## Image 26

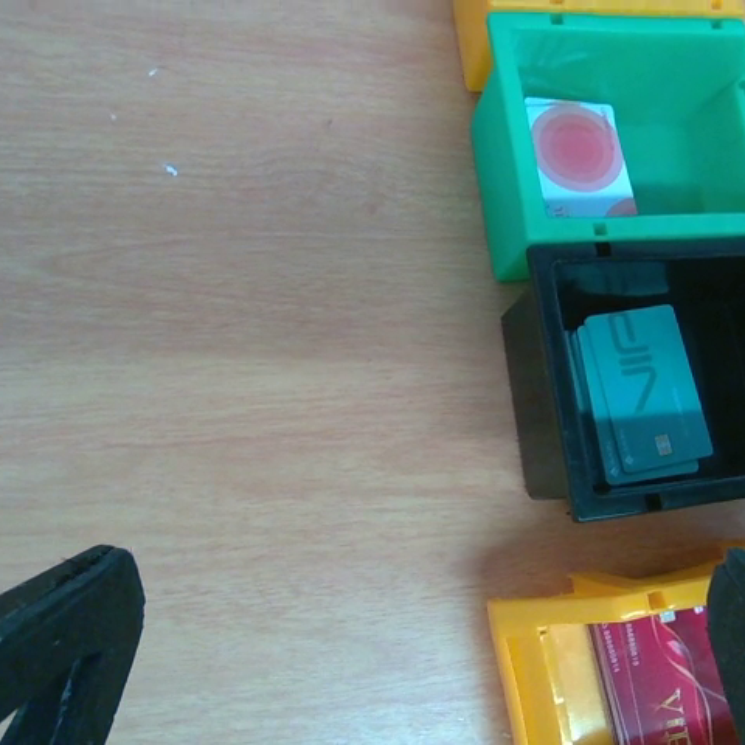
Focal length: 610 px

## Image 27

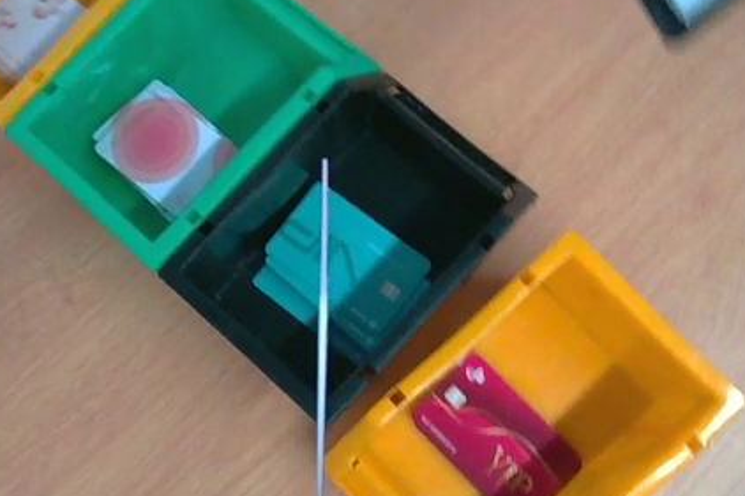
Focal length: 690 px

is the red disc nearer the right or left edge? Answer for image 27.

left

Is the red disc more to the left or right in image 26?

right

